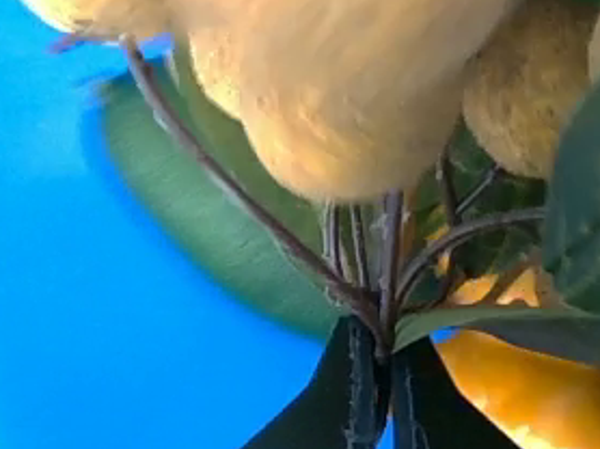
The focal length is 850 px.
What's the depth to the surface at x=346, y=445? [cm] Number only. 9.0
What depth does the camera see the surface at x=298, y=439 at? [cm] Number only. 9.2
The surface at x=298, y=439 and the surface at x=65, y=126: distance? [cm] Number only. 12.9
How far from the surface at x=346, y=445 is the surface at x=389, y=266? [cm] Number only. 4.1
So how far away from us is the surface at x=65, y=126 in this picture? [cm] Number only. 20.0
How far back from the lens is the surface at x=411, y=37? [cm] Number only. 6.8
